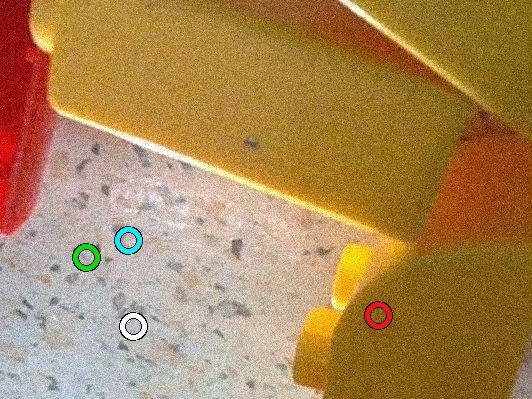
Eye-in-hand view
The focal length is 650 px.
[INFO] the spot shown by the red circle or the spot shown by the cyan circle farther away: the spot shown by the cyan circle
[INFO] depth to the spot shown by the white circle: 11.9 cm
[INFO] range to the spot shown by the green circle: 11.6 cm
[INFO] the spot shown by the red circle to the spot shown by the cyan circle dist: 5.7 cm
